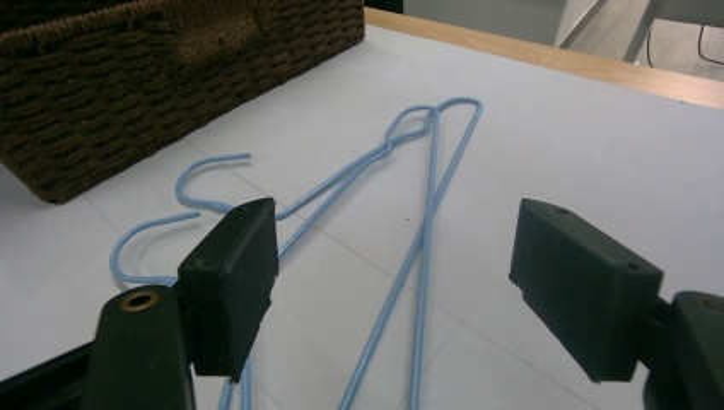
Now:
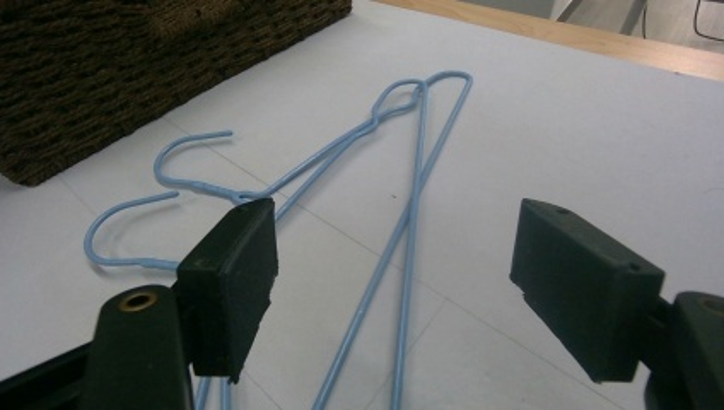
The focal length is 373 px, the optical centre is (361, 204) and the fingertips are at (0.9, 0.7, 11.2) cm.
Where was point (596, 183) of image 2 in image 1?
[605, 209]
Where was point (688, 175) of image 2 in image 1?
[695, 202]
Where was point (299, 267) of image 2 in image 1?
[316, 289]
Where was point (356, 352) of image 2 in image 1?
[372, 373]
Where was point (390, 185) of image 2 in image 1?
[403, 208]
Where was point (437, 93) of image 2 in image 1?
[449, 118]
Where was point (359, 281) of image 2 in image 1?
[374, 302]
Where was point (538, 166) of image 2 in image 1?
[548, 191]
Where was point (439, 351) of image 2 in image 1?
[454, 372]
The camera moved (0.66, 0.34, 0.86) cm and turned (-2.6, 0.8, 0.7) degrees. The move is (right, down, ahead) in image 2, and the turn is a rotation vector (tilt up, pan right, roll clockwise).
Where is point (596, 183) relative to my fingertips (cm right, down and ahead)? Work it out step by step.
In image 1: (605, 209)
Lens distortion: small
Corrected for the turn = (605, 209) rotated by (2.6, -0.8, -0.7) degrees = (598, 189)
Disparity in y = 189 - 183 = 6 px, too small to triangulate
Depth ≈ 24.1 cm
Right of the camera ≈ 15.4 cm
Down from the camera ≈ -1.4 cm
From the fingertips = (right, down, depth) - fingertips = (15.4, -1.4, 24.1) - (0.9, 0.7, 11.2) = (14.5, -2.1, 12.9) cm
Between the fingers? no
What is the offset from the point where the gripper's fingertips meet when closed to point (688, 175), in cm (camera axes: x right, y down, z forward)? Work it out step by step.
In image 1: (695, 202)
Lens distortion: small
Corrected for the turn = (695, 202) rotated by (2.6, -0.8, -0.7) degrees = (686, 181)
Disparity in y = 181 - 175 = 6 px, too small to triangulate
Depth ≈ 23.9 cm
Right of the camera ≈ 21.3 cm
Down from the camera ≈ -1.9 cm
From the fingertips = (right, down, depth) - fingertips = (21.3, -1.9, 23.9) - (0.9, 0.7, 11.2) = (20.4, -2.6, 12.7) cm
Between the fingers? no
